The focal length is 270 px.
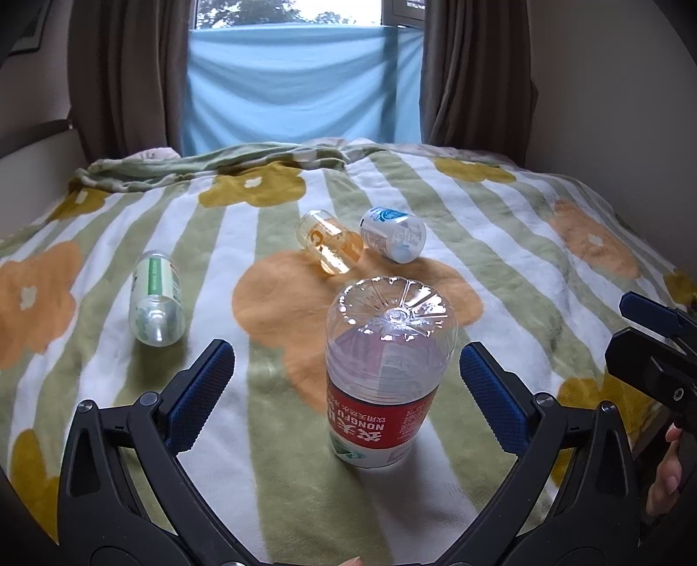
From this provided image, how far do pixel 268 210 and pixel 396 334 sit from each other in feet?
1.368

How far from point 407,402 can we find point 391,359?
0.089 ft

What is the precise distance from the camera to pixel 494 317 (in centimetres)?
25.9

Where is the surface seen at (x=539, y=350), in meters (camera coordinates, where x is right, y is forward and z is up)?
(0.193, 0.212, -0.085)

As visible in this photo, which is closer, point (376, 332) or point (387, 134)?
point (376, 332)

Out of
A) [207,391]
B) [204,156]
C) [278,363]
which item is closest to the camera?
[207,391]

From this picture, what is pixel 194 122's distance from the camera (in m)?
0.907

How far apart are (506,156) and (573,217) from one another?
699 mm

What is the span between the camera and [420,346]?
10.4 centimetres

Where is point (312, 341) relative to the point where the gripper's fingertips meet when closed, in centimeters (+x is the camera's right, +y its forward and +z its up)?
(-3.3, 11.4, -3.6)

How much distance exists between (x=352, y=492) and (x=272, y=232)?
366mm

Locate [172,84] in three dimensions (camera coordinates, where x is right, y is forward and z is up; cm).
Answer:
(-66.7, 67.5, 69.1)

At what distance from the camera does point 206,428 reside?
0.507 ft

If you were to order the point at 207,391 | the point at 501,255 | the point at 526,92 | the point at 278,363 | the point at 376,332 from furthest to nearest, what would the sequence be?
the point at 526,92
the point at 501,255
the point at 278,363
the point at 376,332
the point at 207,391

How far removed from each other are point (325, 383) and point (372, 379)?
11.9cm

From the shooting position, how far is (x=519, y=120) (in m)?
0.982

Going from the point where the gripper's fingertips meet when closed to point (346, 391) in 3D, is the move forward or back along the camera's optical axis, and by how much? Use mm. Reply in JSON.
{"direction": "back", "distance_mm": 18}

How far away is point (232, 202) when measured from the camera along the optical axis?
0.494 metres

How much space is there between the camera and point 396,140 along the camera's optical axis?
118.9 cm

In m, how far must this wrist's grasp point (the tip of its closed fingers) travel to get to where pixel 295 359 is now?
0.115

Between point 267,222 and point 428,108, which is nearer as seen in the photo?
point 267,222

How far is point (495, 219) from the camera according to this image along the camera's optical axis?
464mm

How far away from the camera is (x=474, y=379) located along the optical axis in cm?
9.3

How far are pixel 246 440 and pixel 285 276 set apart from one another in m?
0.205

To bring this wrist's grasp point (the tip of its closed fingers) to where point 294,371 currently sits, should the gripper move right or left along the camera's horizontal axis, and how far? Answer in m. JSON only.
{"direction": "left", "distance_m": 0.046}

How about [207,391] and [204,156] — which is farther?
[204,156]

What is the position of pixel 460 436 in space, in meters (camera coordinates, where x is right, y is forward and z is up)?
(0.084, 0.160, -0.127)
